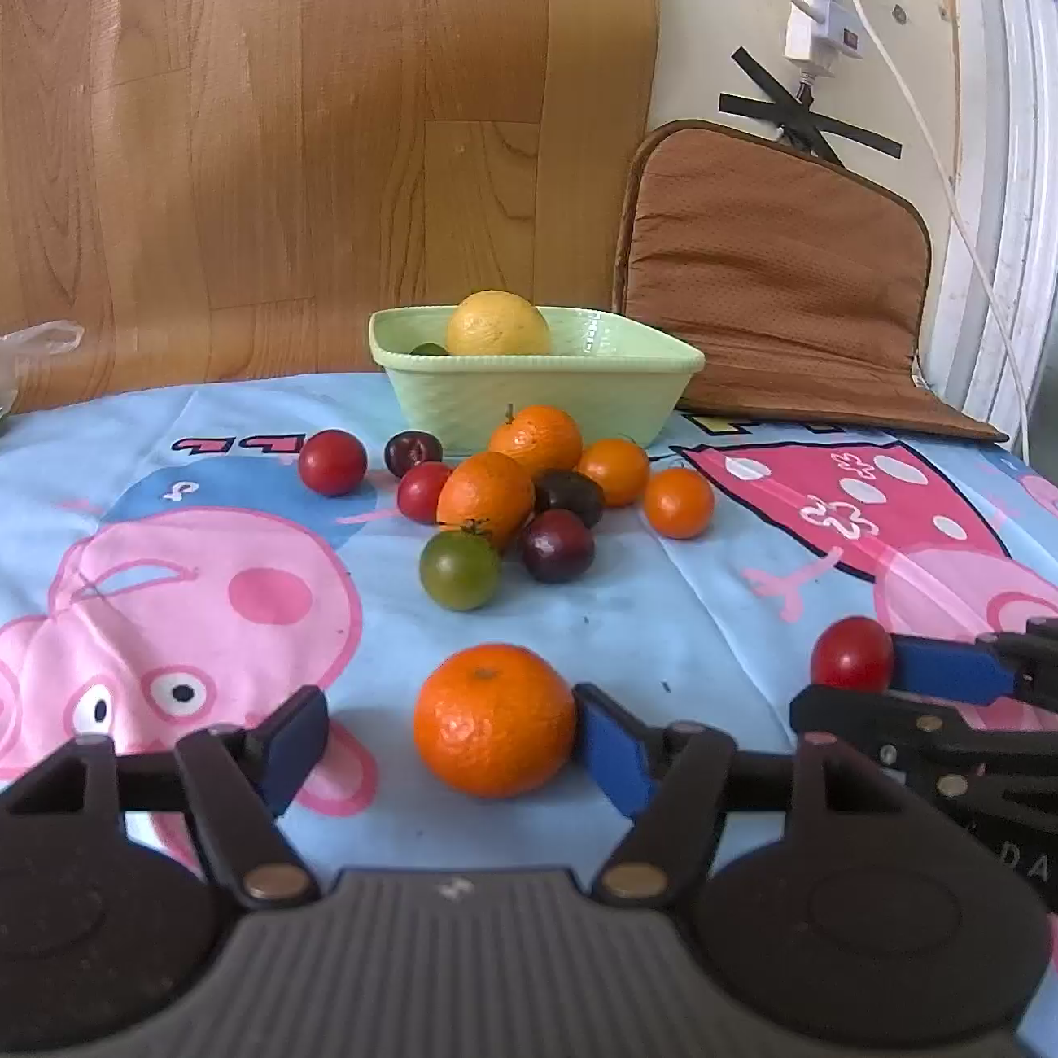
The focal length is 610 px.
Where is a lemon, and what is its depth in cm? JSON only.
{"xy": [491, 321], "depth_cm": 34.1}
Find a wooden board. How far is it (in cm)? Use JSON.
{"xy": [212, 185], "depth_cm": 37.5}
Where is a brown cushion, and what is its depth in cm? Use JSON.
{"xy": [754, 251], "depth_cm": 43.5}
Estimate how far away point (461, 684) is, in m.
0.134
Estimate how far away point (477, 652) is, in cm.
14.3
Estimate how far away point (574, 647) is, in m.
0.187
